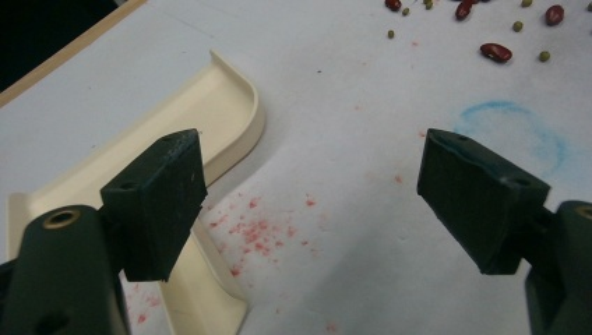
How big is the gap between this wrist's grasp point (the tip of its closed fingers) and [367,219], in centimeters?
5.6

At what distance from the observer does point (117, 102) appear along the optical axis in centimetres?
25.8

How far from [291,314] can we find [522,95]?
157 mm

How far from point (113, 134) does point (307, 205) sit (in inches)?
6.90

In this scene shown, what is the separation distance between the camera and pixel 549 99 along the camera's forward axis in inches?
5.86

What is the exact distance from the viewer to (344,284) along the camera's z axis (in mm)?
133

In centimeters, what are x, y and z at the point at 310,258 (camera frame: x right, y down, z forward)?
(0.7, 4.3, 14.3)

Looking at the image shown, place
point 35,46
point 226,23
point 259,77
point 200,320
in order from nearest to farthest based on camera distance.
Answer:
1. point 200,320
2. point 259,77
3. point 226,23
4. point 35,46

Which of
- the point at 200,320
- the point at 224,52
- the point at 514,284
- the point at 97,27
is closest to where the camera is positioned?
the point at 514,284

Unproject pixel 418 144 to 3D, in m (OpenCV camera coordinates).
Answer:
(0.063, -0.012, 0.157)

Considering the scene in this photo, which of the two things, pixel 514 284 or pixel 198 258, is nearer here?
pixel 514 284

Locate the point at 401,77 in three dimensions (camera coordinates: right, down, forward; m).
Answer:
(0.064, -0.055, 0.183)

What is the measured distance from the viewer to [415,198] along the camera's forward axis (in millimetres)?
143

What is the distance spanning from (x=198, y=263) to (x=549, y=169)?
6.63 inches

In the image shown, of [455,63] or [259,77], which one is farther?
[259,77]

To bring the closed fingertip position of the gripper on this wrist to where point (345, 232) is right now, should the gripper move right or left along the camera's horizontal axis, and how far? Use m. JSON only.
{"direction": "right", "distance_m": 0.019}

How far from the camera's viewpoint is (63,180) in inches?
8.60

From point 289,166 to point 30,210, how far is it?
18.5 centimetres

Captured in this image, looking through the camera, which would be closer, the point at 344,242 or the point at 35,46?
the point at 344,242

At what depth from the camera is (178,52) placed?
0.273 metres

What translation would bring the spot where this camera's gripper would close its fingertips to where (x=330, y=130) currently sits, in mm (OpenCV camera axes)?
(15, -17, 71)

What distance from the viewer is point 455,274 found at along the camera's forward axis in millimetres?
122

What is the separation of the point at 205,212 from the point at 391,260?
103mm

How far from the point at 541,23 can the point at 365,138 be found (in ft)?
0.406

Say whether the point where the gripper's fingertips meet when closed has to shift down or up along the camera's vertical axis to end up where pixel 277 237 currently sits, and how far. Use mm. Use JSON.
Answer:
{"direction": "down", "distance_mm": 40}

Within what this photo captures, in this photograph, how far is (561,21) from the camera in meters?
0.171

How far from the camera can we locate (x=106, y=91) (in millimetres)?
274
